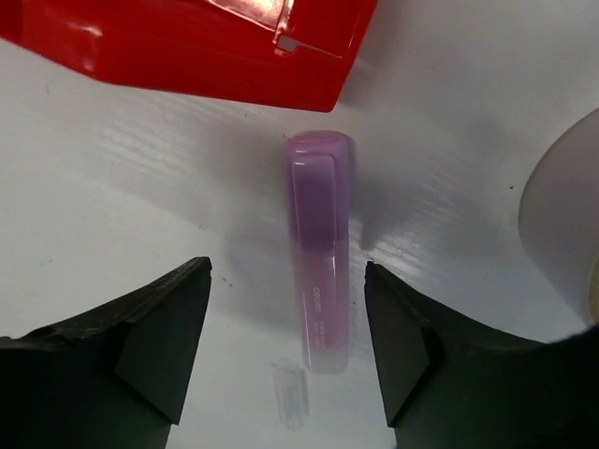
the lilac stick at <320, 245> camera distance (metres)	0.151
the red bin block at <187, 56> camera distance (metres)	0.069
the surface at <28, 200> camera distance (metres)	0.167
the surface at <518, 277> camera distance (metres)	0.160
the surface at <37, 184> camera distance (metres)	0.162
